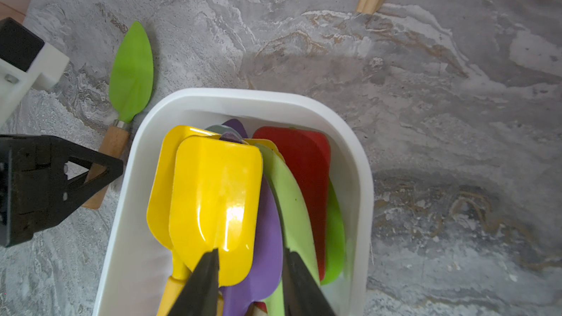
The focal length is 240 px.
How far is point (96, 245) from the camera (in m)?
0.265
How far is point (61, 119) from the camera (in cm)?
33.6
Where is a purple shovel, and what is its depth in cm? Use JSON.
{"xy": [257, 285], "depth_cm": 13.4}
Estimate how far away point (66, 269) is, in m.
0.278
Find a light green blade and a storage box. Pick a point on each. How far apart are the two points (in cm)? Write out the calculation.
Light green blade: pixel (132, 68), depth ≈ 28.2 cm
Storage box: pixel (136, 266), depth ≈ 17.8 cm
Gap in the image plane ≈ 17.2 cm
Depth gap = 28.2 − 17.8 = 10.4 cm
Total distance = √(gap in the image plane² + depth gap²) = √(17.2² + 10.4²) = 20.1 cm
